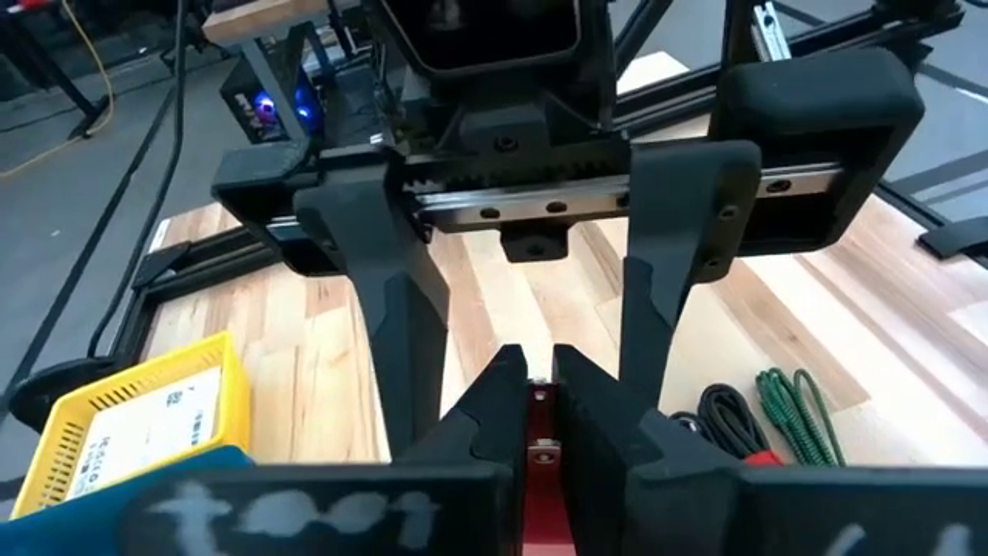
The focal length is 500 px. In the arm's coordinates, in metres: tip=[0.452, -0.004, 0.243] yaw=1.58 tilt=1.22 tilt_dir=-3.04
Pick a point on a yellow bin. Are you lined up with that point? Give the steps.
Yellow bin: at (210, 352)
Going straight down, the gripper lands: below the image
Error right in the image ≈ -0.308 m
Error up in the image ≈ 0.212 m
Image right, in the arm's axes = (cos(yaw), sin(yaw)) = (cos(1.58), sin(1.58)) = (-0.009, 1.000)
Image up, in the arm's axes = (-sin(yaw), cos(yaw)) = (-1.000, -0.009)
Move = error right * image right + error up * image up = -0.308 * (-0.009, 1.000) + 0.212 * (-1.000, -0.009) = (-0.209, -0.310) m
New position = tip + move = (0.452, -0.004) + (-0.209, -0.310) = (0.243, -0.314) m
Distance to move = sqrt((-0.209)^2 + (-0.310)^2) = 0.374 m
Lined up (within 0.02 m)? 0.374 >= 0.02, so no
